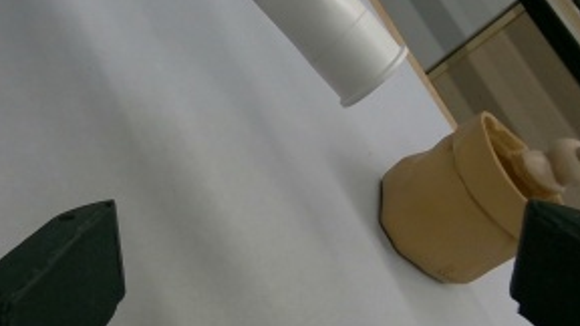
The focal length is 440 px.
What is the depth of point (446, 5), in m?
1.315
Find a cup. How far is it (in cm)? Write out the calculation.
Position in the image: (450, 212)
Opposite edges: (393, 247), (575, 139)
Size in the image = sqrt((575 - 393)^2 + (247 - 139)^2) = 212 px
True size ≈ 11.4 cm
Distance = focal length * true size / size in the image = 440 * 11.4 / 212 = 23.7 cm
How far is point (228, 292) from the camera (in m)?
0.167
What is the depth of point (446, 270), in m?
0.252
